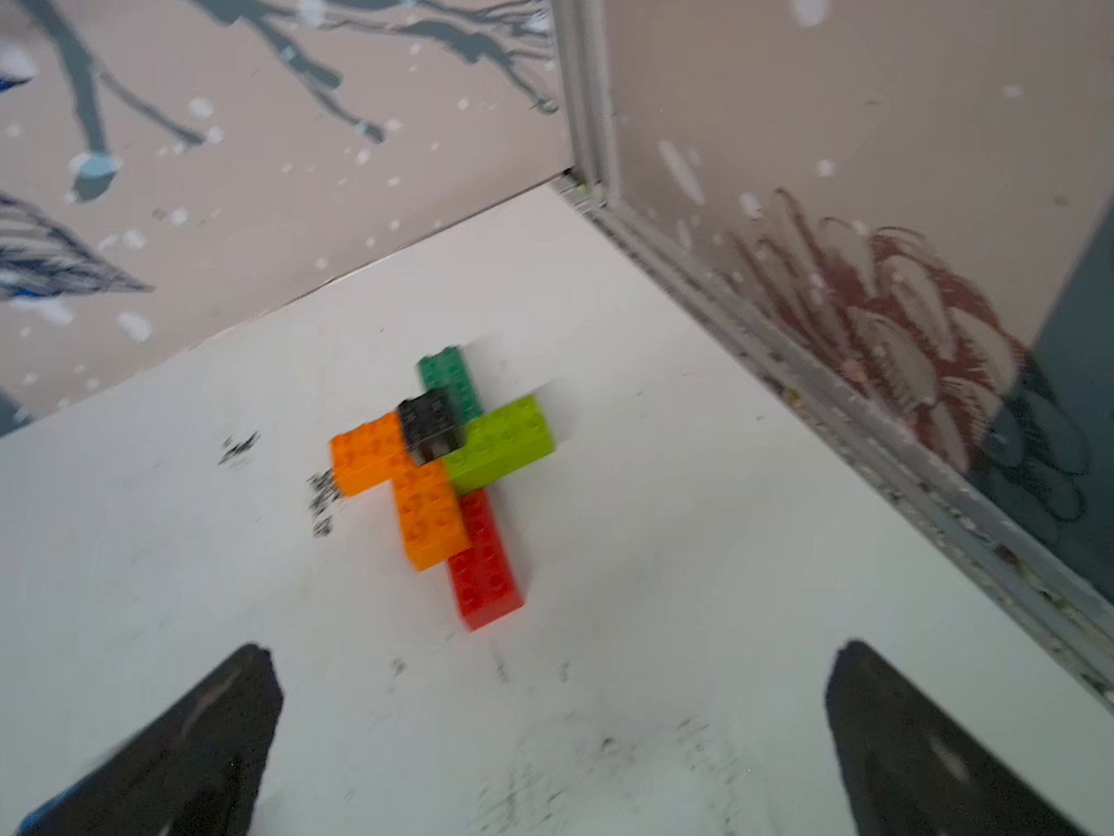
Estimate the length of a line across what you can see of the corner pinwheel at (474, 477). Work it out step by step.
True size ≈ 10.2 cm
Edges: (403, 545), (542, 413)
Size in the image = √((542 - 403)² + (545 - 413)²) = 192 px
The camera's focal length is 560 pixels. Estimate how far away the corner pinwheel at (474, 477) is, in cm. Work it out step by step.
Distance from the camera = focal length · true size / size in the image = 560 · 10.2 / 192 = 29.8 cm
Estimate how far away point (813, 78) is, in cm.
30.5
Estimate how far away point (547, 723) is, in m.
0.27
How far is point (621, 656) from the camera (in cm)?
27.9
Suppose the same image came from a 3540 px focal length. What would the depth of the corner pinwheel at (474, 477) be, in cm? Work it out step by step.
Distance from the camera = focal length · true size / size in the image = 3540 · 10.2 / 192 = 188.1 cm
